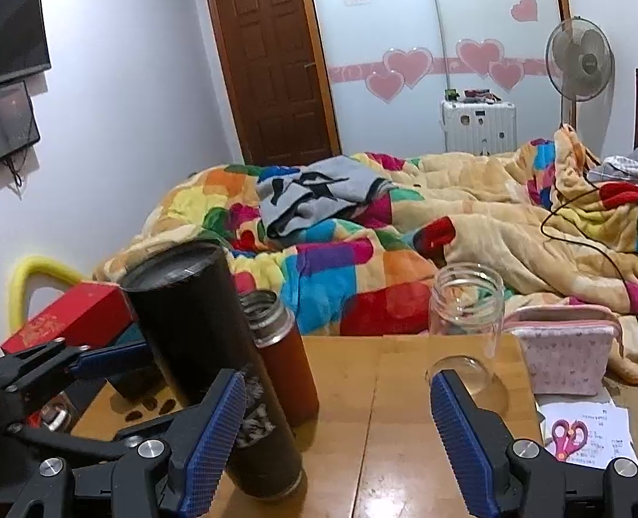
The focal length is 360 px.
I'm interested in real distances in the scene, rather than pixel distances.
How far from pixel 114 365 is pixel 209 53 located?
120.80 inches

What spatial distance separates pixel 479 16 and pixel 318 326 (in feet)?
6.735

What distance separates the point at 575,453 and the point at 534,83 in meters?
2.112

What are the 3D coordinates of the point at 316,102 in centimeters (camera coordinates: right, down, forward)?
(-2.4, -122.2, 266.2)

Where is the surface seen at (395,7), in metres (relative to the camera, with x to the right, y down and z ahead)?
(0.421, -1.482, 1.722)

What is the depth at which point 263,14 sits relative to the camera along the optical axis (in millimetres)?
2360

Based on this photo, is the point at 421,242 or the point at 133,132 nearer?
the point at 421,242

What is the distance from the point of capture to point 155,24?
1.912 m

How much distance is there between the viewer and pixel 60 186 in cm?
131.9

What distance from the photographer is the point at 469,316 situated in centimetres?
28.2

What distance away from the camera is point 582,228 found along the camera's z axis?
2.080 feet

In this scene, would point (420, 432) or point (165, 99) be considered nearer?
point (420, 432)

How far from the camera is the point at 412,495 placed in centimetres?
23.6

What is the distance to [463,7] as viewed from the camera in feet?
5.301

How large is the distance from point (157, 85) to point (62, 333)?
202.3 centimetres

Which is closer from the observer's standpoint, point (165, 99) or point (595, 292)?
point (595, 292)

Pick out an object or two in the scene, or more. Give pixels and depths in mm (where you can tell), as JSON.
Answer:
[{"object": "many-coloured quilt", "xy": [460, 249], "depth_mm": 630}, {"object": "cup", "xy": [213, 367]}, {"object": "glass jar", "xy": [467, 332]}, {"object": "flask", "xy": [283, 361], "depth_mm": 288}, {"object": "pink pouch", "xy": [567, 352], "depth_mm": 422}]

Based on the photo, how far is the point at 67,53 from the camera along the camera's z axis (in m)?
1.257
